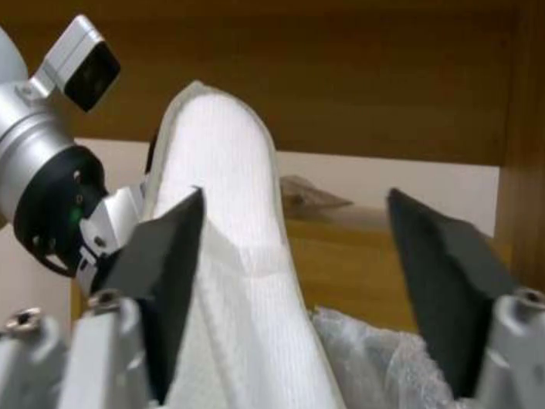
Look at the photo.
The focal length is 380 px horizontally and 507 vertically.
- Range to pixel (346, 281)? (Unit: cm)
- approximately 49 cm
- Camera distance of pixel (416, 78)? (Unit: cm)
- approximately 68 cm
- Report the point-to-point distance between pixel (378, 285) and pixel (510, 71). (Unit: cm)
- approximately 39 cm
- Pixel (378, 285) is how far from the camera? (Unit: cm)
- approximately 48 cm
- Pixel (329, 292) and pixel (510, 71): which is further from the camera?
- pixel (510, 71)
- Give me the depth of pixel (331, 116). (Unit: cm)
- approximately 72 cm
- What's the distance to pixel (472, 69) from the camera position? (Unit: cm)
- approximately 65 cm
